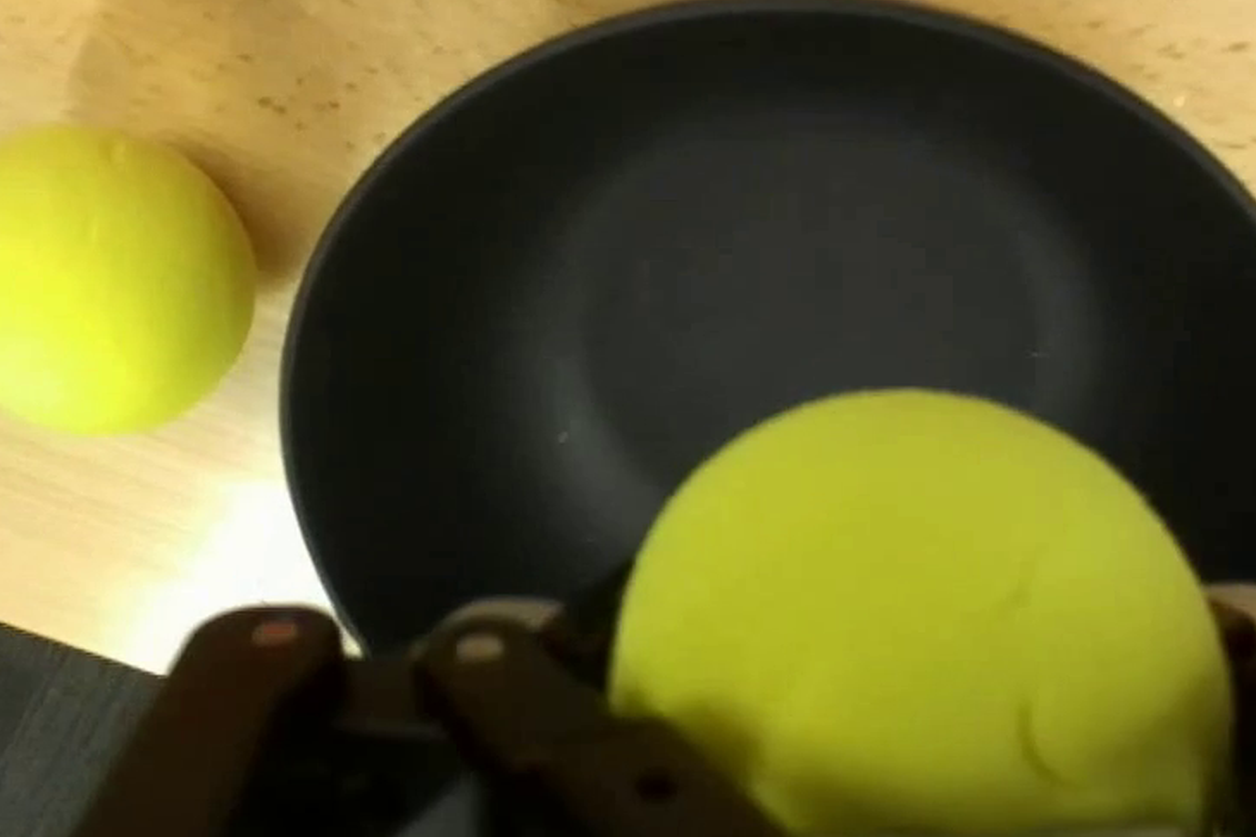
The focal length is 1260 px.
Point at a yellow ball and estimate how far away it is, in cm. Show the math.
Position in the image: (87, 271)
Opposite edges: (60, 427), (118, 135)
Apparent size = sqrt((118 - 60)^2 + (427 - 135)^2) = 298 px
Physical size: about 5.8 cm
Distance from the camera = focal length * physical size / apparent size = 1260 * 5.8 / 298 = 24.5 cm
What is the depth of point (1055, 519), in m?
0.116
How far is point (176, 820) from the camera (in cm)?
9.1
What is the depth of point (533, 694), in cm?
10.8
